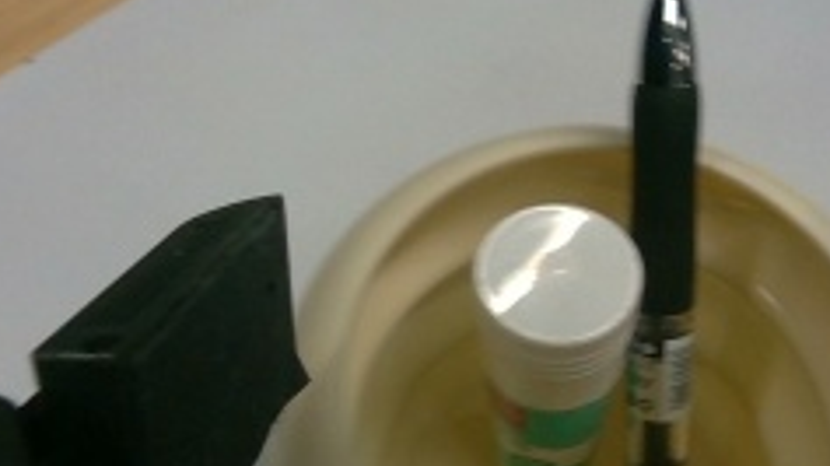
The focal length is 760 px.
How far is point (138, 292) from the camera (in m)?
0.073
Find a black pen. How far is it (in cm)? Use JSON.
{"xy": [663, 250], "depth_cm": 12.4}
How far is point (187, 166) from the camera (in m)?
0.251
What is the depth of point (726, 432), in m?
0.170
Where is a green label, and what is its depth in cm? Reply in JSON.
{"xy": [562, 425], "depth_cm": 13.2}
